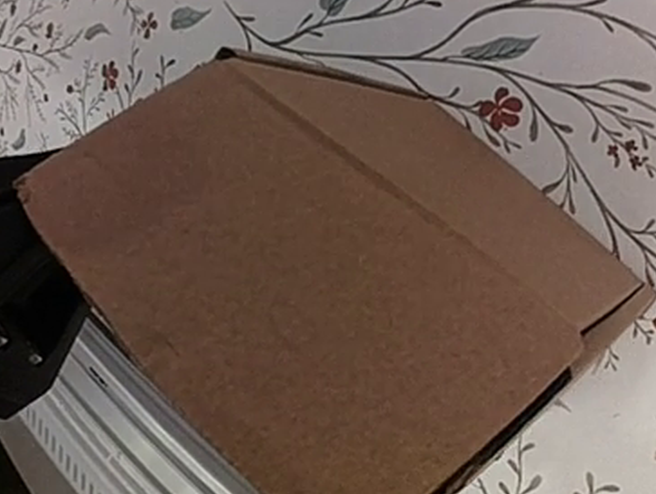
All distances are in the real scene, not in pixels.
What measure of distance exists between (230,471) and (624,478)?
20.2 cm

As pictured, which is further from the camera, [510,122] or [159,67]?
[159,67]

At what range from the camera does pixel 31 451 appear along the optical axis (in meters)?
0.466

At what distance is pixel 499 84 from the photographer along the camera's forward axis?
206 millimetres

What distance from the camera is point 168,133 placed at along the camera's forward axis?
0.131m

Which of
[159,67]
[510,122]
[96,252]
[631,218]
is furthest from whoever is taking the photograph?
[159,67]

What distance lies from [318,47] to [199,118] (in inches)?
5.26

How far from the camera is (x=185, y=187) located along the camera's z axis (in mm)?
123

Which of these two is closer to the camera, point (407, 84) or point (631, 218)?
point (631, 218)

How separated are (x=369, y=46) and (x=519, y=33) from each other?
0.064 meters

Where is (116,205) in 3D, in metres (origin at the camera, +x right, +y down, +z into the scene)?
(-0.043, -0.008, 0.121)

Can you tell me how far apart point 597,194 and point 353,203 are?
0.106m

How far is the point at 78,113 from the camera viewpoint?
374mm

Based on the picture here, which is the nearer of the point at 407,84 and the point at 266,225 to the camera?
the point at 266,225

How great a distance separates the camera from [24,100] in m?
0.426

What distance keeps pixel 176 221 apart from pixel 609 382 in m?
0.153

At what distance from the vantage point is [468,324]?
0.113 metres

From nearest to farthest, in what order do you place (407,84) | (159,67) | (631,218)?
(631,218) → (407,84) → (159,67)

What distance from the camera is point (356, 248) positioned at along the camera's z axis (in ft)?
0.386

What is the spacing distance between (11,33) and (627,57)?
0.459 metres

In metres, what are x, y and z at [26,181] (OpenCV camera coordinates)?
(-0.067, -0.014, 0.126)

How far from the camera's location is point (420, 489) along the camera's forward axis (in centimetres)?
8.9

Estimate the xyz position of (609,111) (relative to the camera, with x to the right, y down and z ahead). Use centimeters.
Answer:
(9.2, -4.3, 18.3)
